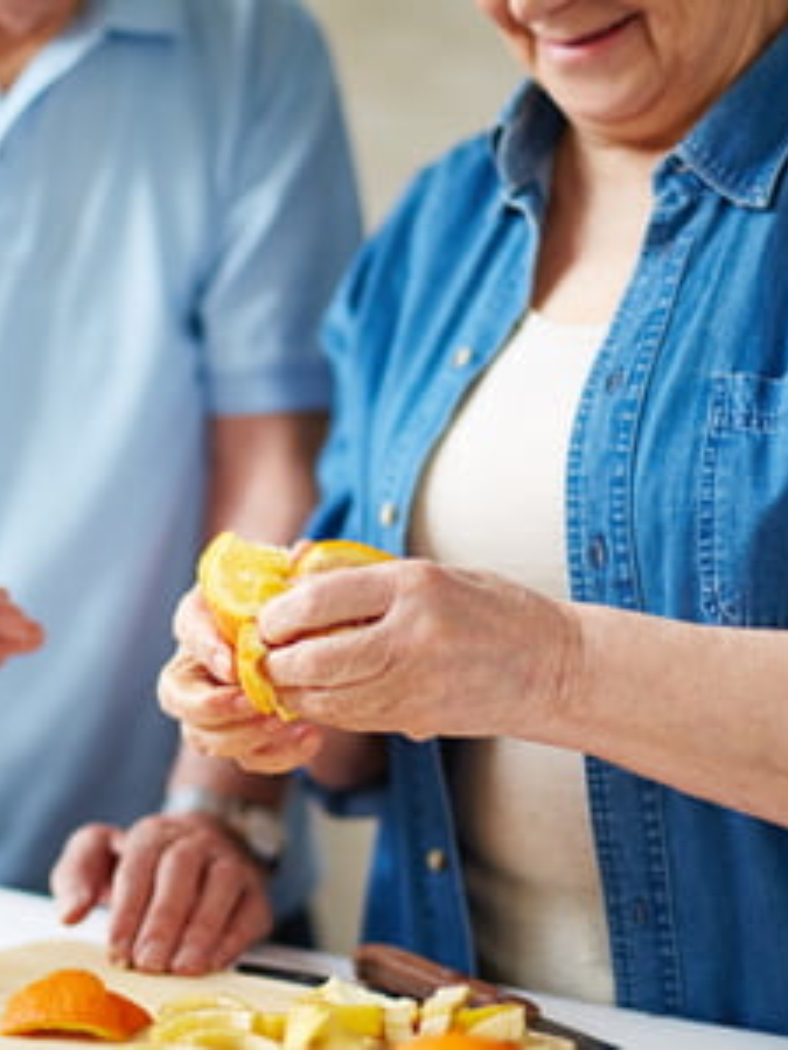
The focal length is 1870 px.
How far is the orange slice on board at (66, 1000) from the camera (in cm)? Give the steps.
Endpoints: (2, 1010), (152, 1018)
Real size ≈ 9.2 cm
Size in the image = √((152 − 2)² + (1018 − 1010)²) = 150 px
Depth = focal length × real size / size in the image = 1870 × 9.2 / 150 = 114.7 cm
